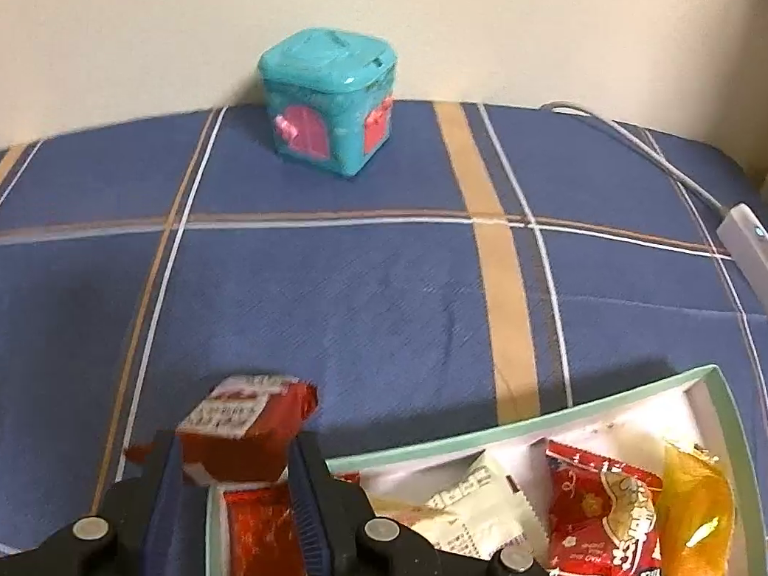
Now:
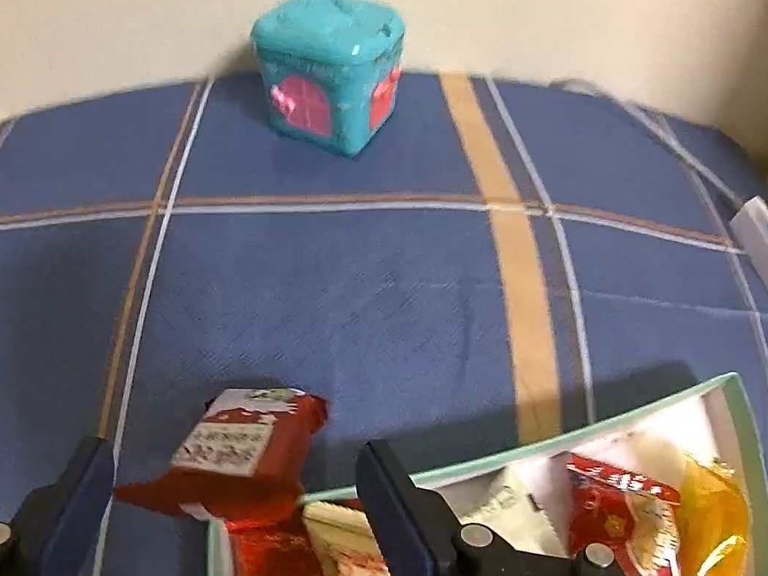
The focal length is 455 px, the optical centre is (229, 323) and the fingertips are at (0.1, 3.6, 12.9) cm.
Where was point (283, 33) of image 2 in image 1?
[286, 66]
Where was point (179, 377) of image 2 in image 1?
[188, 371]
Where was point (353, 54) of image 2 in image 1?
[346, 84]
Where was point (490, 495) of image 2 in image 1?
[468, 474]
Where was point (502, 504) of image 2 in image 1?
[480, 481]
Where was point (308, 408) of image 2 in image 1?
[300, 393]
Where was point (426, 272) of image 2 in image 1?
[413, 279]
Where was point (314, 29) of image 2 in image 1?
[313, 62]
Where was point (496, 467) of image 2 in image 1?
[474, 450]
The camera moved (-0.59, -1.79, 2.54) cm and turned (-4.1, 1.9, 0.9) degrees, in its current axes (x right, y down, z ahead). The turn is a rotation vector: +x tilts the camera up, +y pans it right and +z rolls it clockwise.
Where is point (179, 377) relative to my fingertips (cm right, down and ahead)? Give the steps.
In image 1: (188, 371)
Lens distortion: small
With the camera's turn undone = (188, 371) rotated by (4.1, -1.9, -0.9) degrees = (173, 339)
Shift in y = 339 - 377 = -38 px
Pixels from centre = 339 - 323 = 16 px
Depth = (focal length · move down - pixels from centre · move ahead) / shift = (455 · (-1.79) - 16 · 2.54) / (-38) = (-814.45 - 40.64) / (-38) = -855.09 / (-38) = 22.5 cm
Right of the camera = (x - centre x) · depth / focal length = (179 - 229) · 22.5 / 455 = -2.5 cm
Down from the camera = (y - centre y) · depth / focal length = (377 - 323) · 22.5 / 455 = 2.7 cm
Offset = (right, down, depth) - fingertips = (-2.5, 2.7, 22.5) - (0.1, 3.6, 12.9) = (-2.6, -0.9, 9.6) cm
Would the fingertips close on that exact spot? no
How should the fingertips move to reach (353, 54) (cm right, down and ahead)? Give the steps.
In image 1: (346, 84)
Lens distortion: too large to triangulate
Estimated depth ≈ 20.6 cm
Right of the camera ≈ 6.6 cm
Down from the camera ≈ -14.4 cm
Offset = (right, down, depth) - fingertips = (6.6, -14.4, 20.6) - (0.1, 3.6, 12.9) = (6.5, -18.0, 7.7) cm
Would the fingertips close on that exact spot? no
